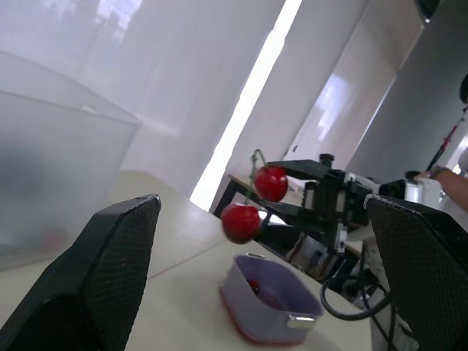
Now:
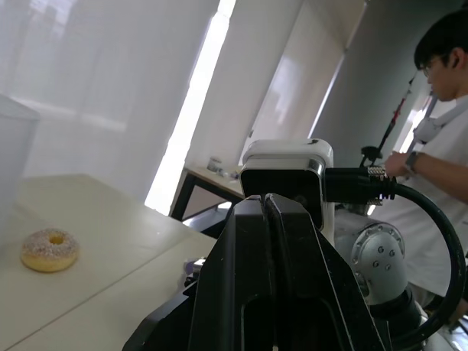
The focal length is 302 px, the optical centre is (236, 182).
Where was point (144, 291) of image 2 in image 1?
[197, 277]
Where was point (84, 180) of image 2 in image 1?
[145, 176]
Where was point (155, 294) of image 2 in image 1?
[206, 281]
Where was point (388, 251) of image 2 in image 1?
moved
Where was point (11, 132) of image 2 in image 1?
[118, 131]
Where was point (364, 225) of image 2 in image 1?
moved
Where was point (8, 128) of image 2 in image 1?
[117, 128]
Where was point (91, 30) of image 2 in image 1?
[165, 45]
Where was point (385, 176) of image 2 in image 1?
moved
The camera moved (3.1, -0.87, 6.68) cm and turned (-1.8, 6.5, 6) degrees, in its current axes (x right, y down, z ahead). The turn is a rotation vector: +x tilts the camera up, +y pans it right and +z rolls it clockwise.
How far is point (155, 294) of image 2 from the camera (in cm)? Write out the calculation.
In image 1: (206, 281)
Lens distortion: small
With the camera's turn undone = (206, 281) rotated by (1.8, -6.5, -6) degrees = (182, 276)
Shift in x = 182 − 155 = 27 px
Pixels from centre = 182 − 236 = -54 px
Depth = (focal length × move right − pixels from centre × move ahead) / shift = (302 × 3.1 − (-54) × 6.68) / 27 = (936.2 − (-360.72)) / 27 = 1296.92 / 27 = 48.0 cm
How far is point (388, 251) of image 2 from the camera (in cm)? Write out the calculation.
In image 1: it moved, so can't triangulate
Depth ≈ 23.7 cm
